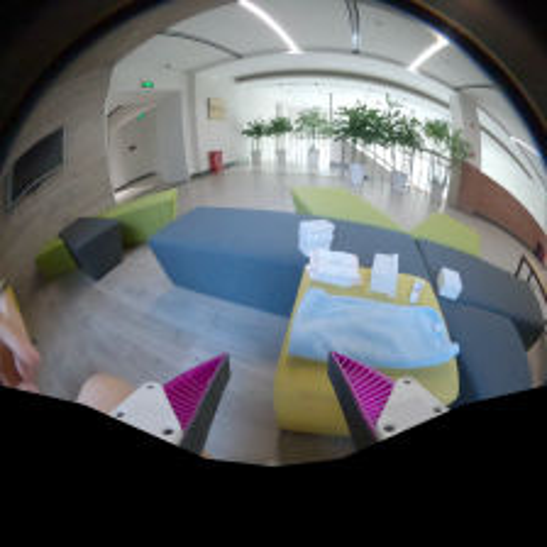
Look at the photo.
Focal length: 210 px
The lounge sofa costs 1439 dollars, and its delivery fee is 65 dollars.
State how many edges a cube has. A cube has 12 edges.
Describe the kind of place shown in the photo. It is a bright indoor lobby or lounge with angular seating and potted plants.
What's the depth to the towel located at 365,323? Around 0.41 m
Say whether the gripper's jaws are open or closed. open
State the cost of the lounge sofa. The lounge sofa costs 1439 dollars.
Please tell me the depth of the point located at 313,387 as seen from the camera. Around 0.34 m
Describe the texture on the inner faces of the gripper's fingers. parallel ridges
